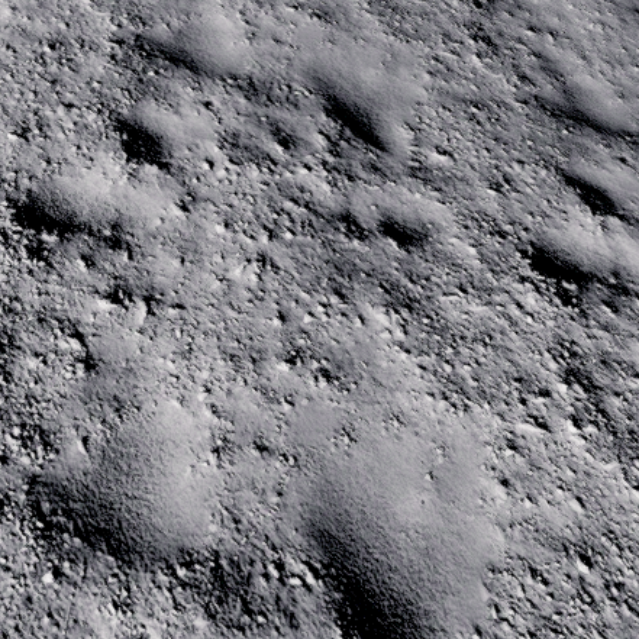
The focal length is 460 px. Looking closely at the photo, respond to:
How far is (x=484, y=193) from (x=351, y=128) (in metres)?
1.37

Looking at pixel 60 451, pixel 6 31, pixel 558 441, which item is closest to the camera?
pixel 60 451

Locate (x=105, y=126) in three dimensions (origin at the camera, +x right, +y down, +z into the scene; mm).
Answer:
(-1850, -1648, 3885)

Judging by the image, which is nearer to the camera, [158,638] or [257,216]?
[158,638]

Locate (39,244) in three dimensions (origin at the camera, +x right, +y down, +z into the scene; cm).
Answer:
(-208, -56, 330)

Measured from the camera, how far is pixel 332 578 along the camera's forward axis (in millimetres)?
2681

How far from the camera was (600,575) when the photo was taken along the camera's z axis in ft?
9.82

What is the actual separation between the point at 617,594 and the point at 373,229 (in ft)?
9.78

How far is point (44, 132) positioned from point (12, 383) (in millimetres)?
2195

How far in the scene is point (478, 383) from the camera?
136 inches

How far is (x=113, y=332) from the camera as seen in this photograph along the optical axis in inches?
122

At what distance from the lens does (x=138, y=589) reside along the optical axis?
2483mm

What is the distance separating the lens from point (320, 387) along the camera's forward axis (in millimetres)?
3205

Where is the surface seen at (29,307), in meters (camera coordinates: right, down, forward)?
(-2.02, -0.08, 3.08)

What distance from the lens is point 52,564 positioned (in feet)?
8.07

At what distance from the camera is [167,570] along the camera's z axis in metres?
2.55

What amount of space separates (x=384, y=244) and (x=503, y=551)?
7.71ft

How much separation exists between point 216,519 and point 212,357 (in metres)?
1.04

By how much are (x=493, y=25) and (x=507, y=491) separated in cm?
537

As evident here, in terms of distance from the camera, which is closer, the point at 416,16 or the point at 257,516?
the point at 257,516

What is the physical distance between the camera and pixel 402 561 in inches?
110

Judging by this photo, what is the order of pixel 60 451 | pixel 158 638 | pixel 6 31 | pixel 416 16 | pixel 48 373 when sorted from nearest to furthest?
pixel 158 638, pixel 60 451, pixel 48 373, pixel 6 31, pixel 416 16

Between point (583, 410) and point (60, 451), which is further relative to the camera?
point (583, 410)
